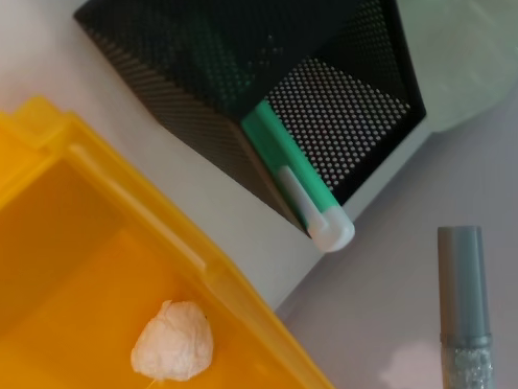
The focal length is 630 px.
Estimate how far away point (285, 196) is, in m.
0.23
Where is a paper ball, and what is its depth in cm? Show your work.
Location: (171, 342)
Endpoints: (136, 339), (213, 342)
Apparent span = sqrt((213 - 136)^2 + (342 - 339)^2) = 77 px
Physical span ≈ 4.0 cm
Distance = focal length * physical span / apparent span = 630 * 4.0 / 77 = 32.7 cm
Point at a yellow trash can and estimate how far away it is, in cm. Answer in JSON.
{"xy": [43, 243], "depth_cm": 28.8}
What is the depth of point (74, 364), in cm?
33.2
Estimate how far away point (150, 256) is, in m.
0.34
